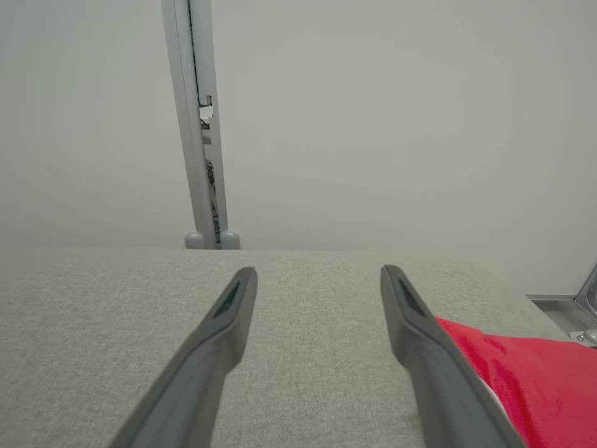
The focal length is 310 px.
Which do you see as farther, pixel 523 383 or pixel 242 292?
pixel 523 383

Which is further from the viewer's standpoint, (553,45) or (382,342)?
(553,45)

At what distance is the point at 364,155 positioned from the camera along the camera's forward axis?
1.992 feet

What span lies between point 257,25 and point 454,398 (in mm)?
574

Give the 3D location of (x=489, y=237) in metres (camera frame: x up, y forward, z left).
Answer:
(-0.031, 0.711, -0.459)

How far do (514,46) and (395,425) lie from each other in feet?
2.115

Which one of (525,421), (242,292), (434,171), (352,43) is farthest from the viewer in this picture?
(434,171)

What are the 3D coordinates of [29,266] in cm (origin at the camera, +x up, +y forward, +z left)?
(-4.4, 32.2, 27.9)

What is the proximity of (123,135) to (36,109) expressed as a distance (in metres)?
0.139

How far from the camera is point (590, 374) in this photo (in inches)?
8.08

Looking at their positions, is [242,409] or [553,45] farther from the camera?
[553,45]

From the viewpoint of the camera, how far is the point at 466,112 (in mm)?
580

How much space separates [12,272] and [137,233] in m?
0.347

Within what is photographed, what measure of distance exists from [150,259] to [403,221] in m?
0.519

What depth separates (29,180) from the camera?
23.08 inches

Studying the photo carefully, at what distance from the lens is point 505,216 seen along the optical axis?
688 millimetres

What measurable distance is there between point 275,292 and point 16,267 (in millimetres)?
268

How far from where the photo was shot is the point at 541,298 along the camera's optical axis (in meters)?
0.822

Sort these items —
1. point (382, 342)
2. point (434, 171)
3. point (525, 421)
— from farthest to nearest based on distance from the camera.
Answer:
point (434, 171)
point (382, 342)
point (525, 421)

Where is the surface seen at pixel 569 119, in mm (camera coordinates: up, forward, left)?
(212, 593, -546)

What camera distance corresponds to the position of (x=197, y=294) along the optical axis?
288 millimetres

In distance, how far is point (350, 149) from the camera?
60.1 cm

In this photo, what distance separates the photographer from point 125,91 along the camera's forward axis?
0.536m
